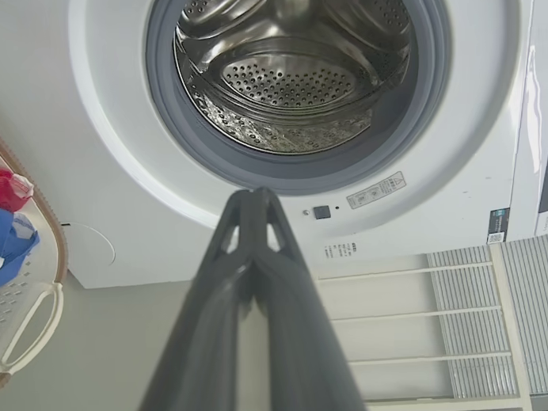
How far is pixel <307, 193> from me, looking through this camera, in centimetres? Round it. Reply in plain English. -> The distance from the camera to pixel <307, 193> is 56cm.
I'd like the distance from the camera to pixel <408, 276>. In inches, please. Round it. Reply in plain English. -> In this image, the depth of pixel <408, 276> is roughly 86in.
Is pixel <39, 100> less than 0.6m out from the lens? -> Yes
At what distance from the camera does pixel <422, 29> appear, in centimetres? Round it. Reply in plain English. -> The camera sees pixel <422, 29> at a depth of 39cm.
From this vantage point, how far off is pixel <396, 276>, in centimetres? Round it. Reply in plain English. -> From where the picture was taken, pixel <396, 276> is about 217cm away.
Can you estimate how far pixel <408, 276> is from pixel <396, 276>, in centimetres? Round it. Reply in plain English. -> In the real scene, pixel <396, 276> and pixel <408, 276> are separated by 7cm, point to point.
